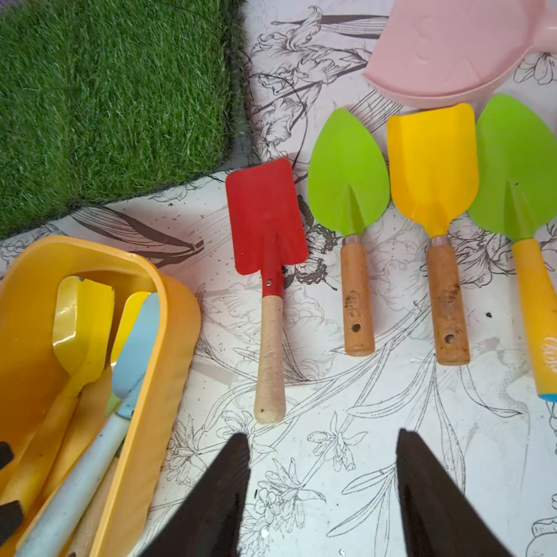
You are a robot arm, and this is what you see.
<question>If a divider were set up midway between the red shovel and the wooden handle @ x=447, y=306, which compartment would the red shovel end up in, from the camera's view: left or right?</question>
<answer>left</answer>
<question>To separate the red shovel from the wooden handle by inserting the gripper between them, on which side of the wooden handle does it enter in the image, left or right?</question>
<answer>left</answer>
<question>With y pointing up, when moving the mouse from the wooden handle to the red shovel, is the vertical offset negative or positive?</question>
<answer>positive</answer>
